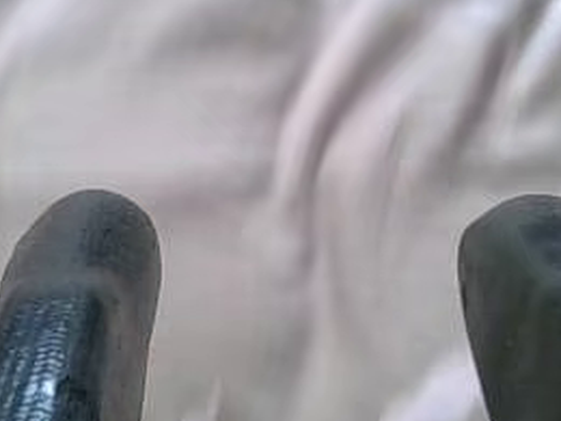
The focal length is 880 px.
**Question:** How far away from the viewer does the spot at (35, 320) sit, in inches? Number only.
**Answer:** 2.7

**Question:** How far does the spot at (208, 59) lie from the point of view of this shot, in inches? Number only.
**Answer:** 14.7

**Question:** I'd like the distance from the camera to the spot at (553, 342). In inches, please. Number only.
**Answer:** 3.1

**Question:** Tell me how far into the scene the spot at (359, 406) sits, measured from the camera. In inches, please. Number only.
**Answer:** 12.1

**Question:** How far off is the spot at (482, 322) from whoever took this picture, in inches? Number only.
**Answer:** 4.0

